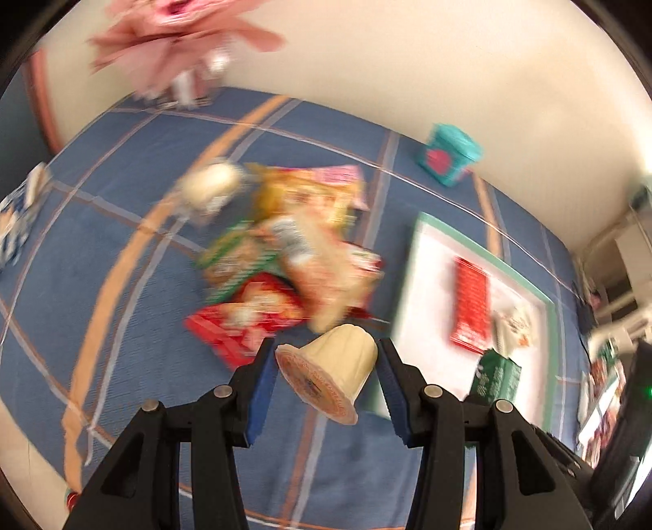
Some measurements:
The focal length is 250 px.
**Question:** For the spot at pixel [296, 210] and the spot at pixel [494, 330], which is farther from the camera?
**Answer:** spot at pixel [494, 330]

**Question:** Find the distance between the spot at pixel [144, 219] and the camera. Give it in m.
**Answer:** 0.231

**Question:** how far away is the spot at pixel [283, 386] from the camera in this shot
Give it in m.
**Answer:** 0.200

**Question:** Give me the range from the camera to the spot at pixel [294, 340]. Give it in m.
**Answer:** 0.220

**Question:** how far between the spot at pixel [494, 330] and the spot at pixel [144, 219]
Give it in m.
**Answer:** 0.454

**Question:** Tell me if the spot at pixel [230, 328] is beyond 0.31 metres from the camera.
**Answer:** No

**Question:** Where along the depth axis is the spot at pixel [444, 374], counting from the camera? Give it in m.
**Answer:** 0.234

